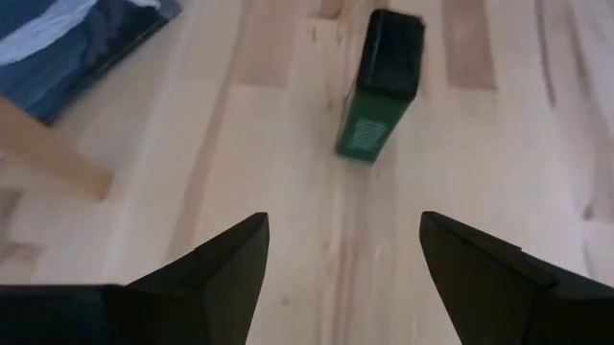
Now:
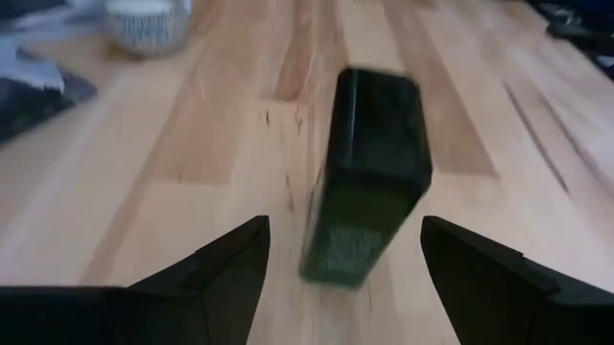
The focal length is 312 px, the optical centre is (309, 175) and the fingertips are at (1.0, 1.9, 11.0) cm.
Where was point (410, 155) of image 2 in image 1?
[407, 79]
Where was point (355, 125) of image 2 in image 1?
[376, 55]
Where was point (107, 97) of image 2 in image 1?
[191, 12]
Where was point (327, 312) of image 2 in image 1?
[351, 177]
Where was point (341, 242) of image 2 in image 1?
[361, 131]
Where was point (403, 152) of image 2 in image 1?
[403, 77]
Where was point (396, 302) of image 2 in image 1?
[396, 173]
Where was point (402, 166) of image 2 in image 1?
[402, 85]
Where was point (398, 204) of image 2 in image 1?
[397, 108]
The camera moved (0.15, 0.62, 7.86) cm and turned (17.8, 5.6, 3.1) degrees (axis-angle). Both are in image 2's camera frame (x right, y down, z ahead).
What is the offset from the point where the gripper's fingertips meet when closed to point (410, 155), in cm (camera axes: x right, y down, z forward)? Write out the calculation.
In image 1: (407, 79)
Lens distortion: small
Corrected for the turn = (407, 79) rotated by (-17.8, -5.6, -3.1) degrees = (368, 176)
Disparity in x = 368 - 410 = -42 px
Pixels from centre = 368 - 309 = 59 px
Depth = (focal length × move right - pixels from centre × move ahead) / disparity = (312 × 0.15 - 59 × 7.86) / (-42) = (46.8 - 463.74) / (-42) = -416.94 / (-42) = 9.9 cm
Right of the camera = (x - centre x) × depth / focal length = (410 - 309) × 9.9 / 312 = 3.2 cm
Down from the camera = (y - centre y) × depth / focal length = (155 - 175) × 9.9 / 312 = -0.6 cm
Offset = (right, down, depth) - fingertips = (3.2, -0.6, 9.9) - (1.0, 1.9, 11.0) = (2.2, -2.5, -1.1) cm
If I closed now, would that point be between the fingertips? no
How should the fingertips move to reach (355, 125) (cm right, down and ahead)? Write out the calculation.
In image 1: (376, 55)
Lens distortion: small
Corrected for the turn = (376, 55) rotated by (-17.8, -5.6, -3.1) degrees = (338, 156)
Disparity in y = 156 - 125 = 31 px
Pixels from centre = 156 - 175 = -19 px
Depth = (focal length × move down - pixels from centre × move ahead) / disparity = (312 × 0.62 - (-19) × 7.86) / 31 = (193.44 - (-149.34)) / 31 = 342.78 / 31 = 11.1 cm
Right of the camera = (x - centre x) × depth / focal length = (355 - 309) × 11.1 / 312 = 1.6 cm
Down from the camera = (y - centre y) × depth / focal length = (125 - 175) × 11.1 / 312 = -1.8 cm
Offset = (right, down, depth) - fingertips = (1.6, -1.8, 11.1) - (1.0, 1.9, 11.0) = (0.6, -3.7, 0.1) cm
If I closed now, would that point be between the fingertips? no
